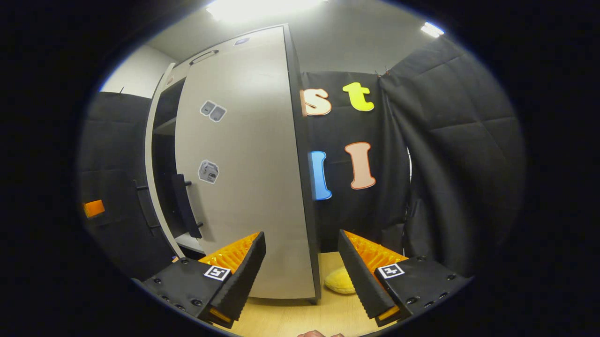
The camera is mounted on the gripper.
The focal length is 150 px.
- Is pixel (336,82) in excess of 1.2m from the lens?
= Nope.
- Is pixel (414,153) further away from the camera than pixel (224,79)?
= Yep.
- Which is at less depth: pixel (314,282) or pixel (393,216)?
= pixel (314,282)
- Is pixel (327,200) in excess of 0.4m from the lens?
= Yep.
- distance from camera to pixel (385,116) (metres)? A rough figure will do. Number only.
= 0.79
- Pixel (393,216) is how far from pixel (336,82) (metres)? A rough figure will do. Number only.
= 1.05
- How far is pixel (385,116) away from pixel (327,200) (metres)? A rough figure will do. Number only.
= 0.71
